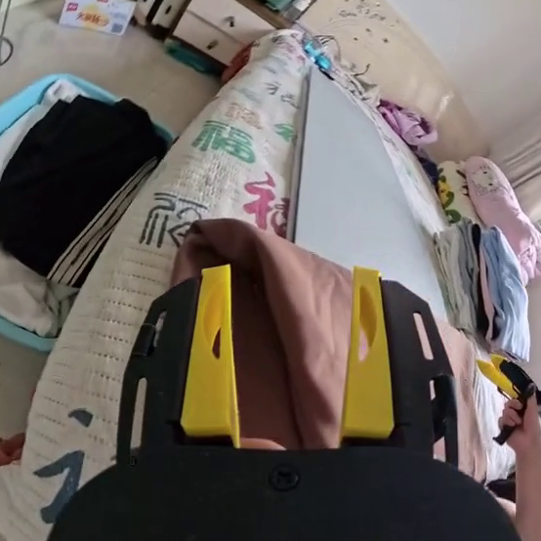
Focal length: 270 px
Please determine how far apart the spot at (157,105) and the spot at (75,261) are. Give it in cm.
~112.4 cm
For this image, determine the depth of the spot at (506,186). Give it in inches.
~53.1 in
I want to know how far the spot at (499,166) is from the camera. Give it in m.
~1.789 m
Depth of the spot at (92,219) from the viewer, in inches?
~16.5 in
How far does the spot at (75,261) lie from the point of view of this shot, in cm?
~38.6 cm
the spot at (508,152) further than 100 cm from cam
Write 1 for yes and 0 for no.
1
